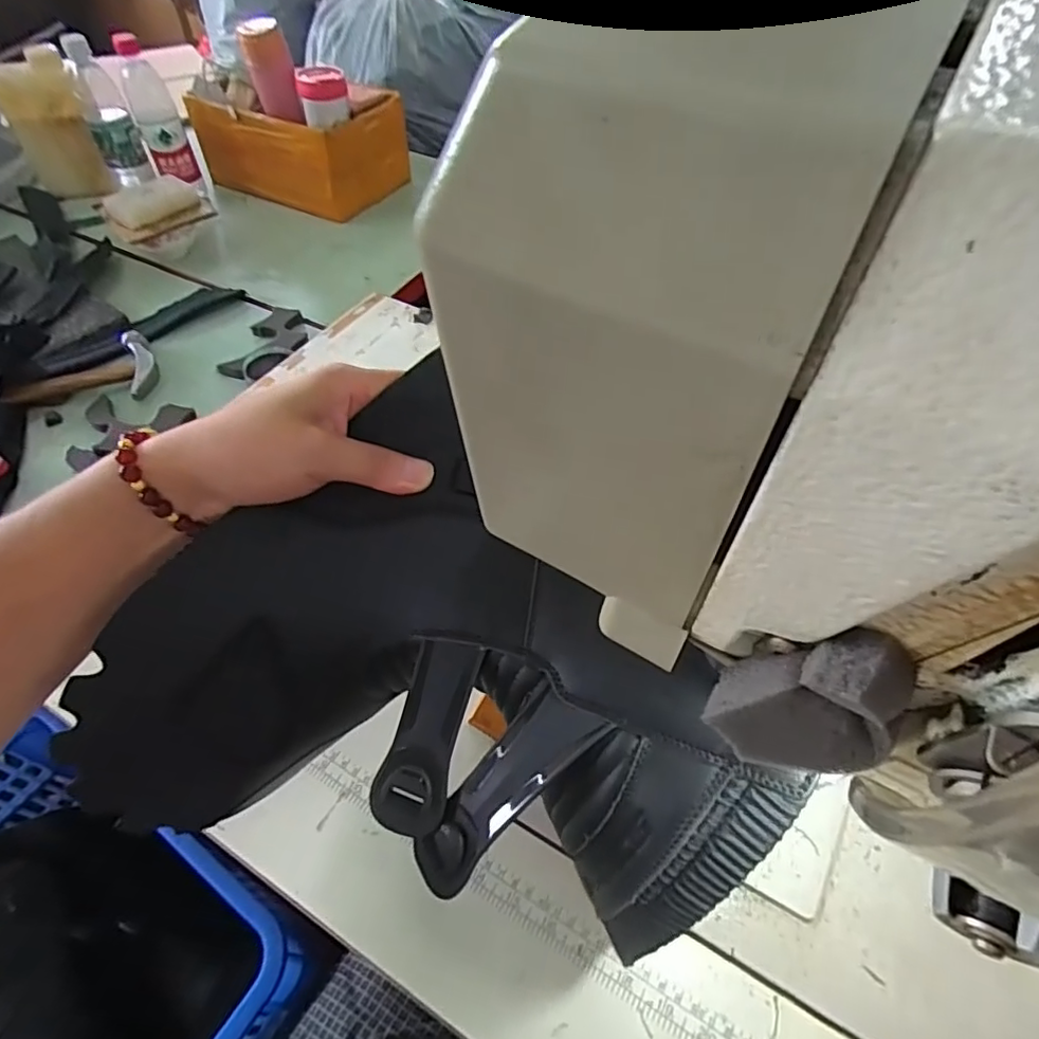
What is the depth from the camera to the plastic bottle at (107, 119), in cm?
96.4
